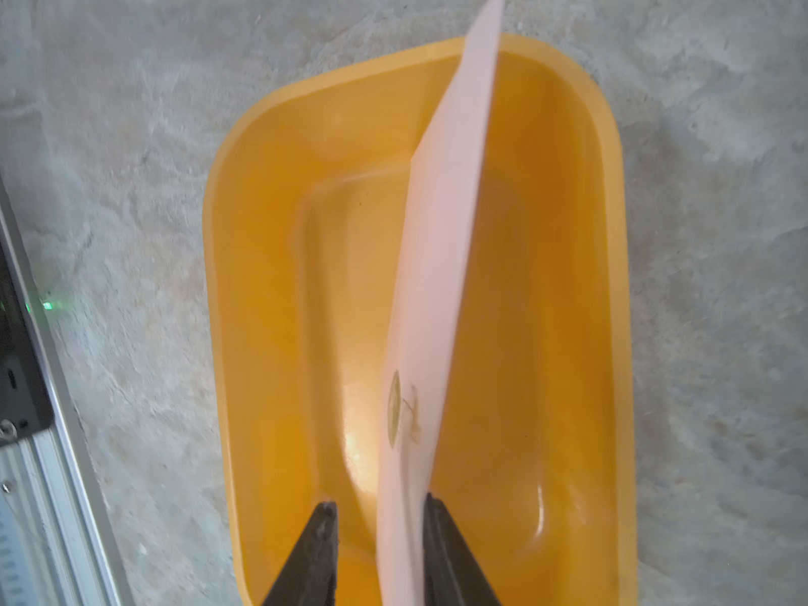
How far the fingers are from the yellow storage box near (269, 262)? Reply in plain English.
Something like 14.6 cm.
